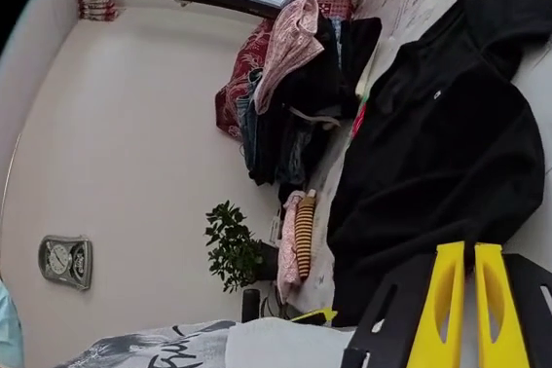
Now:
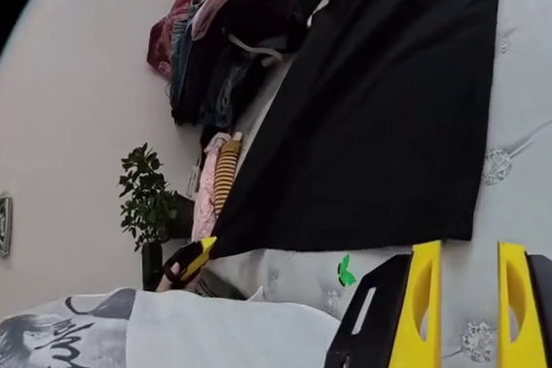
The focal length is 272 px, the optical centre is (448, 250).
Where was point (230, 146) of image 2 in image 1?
[306, 202]
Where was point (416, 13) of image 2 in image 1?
[437, 85]
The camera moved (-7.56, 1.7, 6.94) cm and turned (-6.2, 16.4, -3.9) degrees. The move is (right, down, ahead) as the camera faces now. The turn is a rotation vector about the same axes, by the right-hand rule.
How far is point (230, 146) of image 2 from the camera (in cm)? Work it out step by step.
In image 1: (306, 202)
Lens distortion: too large to triangulate
Depth ≈ 78.4 cm
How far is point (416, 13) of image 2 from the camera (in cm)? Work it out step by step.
In image 1: (437, 85)
Lens distortion: too large to triangulate
Depth ≈ 36.1 cm
